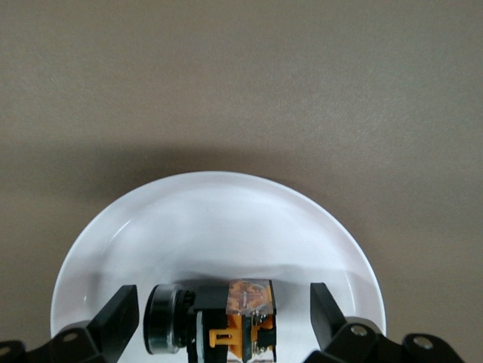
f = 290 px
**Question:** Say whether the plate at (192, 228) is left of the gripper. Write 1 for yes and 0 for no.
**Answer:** 1

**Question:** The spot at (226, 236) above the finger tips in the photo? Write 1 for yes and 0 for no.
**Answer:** 1.

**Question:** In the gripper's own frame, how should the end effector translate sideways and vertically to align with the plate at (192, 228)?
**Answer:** Shift 18 millimeters left and 33 millimeters up.

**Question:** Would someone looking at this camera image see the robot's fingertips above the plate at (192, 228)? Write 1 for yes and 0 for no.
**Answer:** 0.

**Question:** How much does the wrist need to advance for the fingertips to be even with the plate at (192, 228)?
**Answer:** That'd be 5 millimeters.

